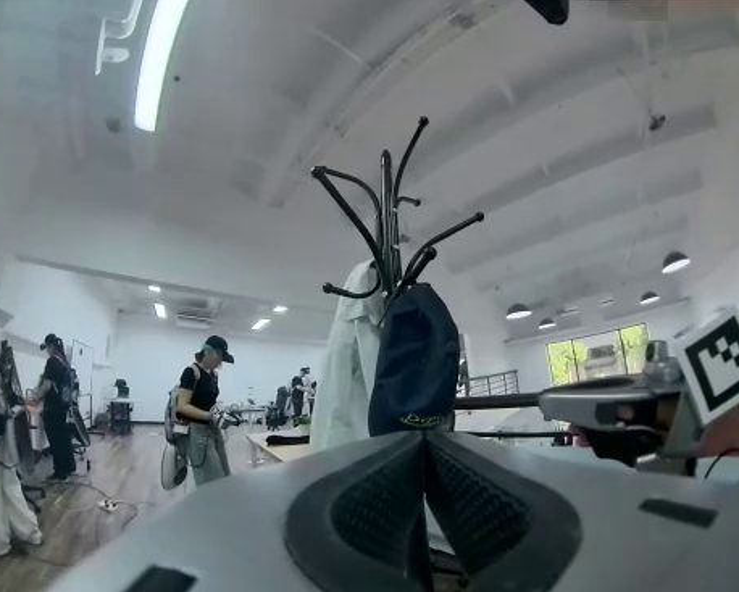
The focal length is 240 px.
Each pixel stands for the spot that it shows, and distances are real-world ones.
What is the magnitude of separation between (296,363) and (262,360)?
787mm

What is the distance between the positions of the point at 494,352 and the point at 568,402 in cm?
587.0

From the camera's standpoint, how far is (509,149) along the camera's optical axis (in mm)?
2347

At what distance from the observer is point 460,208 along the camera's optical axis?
346.0 cm

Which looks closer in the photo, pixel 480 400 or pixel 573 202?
pixel 480 400

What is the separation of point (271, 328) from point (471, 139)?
5.416 metres

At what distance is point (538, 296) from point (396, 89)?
5243 mm

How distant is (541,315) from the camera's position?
515.7 cm

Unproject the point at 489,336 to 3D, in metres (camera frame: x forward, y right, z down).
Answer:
(5.251, 2.835, 0.962)

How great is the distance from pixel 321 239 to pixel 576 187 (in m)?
3.857

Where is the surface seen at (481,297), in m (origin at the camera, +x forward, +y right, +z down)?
(5.356, 2.647, 0.023)

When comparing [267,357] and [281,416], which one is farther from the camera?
[267,357]

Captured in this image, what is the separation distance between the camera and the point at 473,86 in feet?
5.628

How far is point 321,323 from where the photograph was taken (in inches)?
236.94

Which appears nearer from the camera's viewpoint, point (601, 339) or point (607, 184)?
point (607, 184)

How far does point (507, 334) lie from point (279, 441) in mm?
5419

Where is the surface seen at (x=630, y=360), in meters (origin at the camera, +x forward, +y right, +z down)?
(3.811, 6.386, 1.589)

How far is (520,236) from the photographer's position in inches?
153.40

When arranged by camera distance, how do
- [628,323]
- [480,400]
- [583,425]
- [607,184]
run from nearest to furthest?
[583,425]
[480,400]
[607,184]
[628,323]

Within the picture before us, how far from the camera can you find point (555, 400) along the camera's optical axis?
0.555 ft

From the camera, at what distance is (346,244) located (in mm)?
3880

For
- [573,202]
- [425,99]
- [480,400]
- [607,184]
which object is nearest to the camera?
[480,400]

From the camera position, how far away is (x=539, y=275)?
449.2 cm
